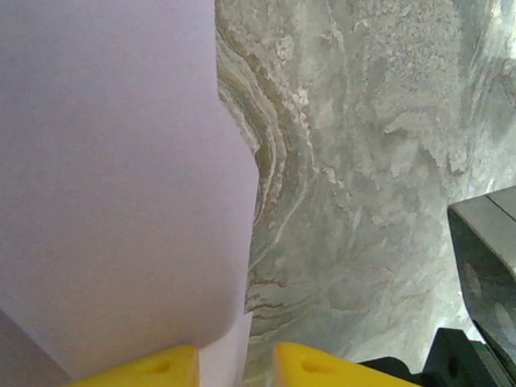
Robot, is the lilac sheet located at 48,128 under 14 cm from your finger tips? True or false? True.
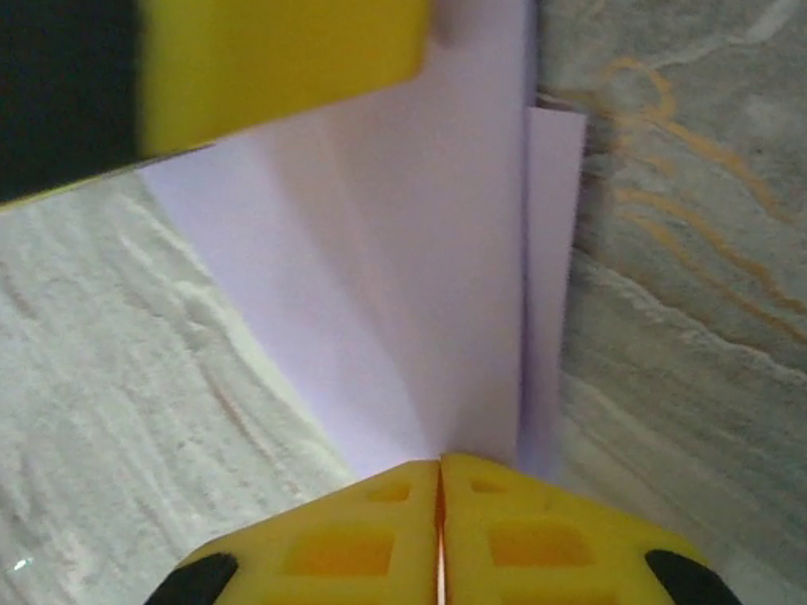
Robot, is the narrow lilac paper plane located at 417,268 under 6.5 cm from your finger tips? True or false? True.
